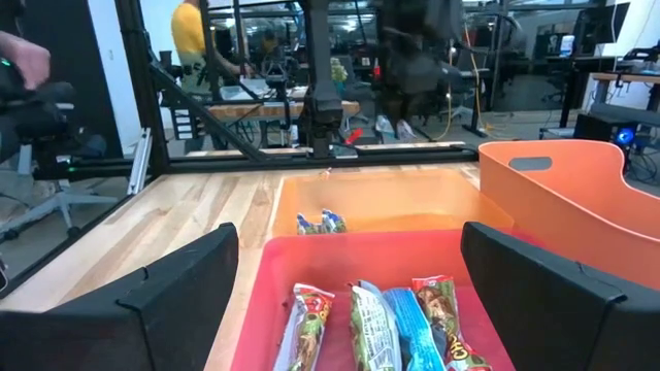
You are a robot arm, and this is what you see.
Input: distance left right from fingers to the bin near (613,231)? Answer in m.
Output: 0.185 meters to the right.
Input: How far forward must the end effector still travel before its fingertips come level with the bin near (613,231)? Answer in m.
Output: 0.109 meters.
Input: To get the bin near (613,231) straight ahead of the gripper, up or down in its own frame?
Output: Down.
